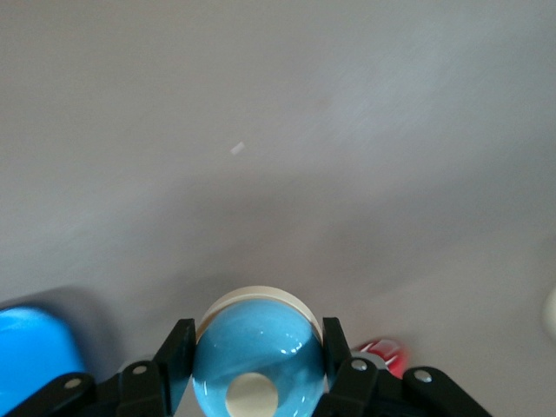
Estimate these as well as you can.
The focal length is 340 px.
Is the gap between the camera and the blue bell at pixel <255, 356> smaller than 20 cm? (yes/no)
yes
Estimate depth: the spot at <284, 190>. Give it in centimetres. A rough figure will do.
25
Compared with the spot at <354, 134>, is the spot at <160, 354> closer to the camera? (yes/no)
yes
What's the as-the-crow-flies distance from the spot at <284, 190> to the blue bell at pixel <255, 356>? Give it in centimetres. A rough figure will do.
14
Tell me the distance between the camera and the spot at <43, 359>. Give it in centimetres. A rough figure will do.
28
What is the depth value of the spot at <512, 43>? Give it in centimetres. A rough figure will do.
23
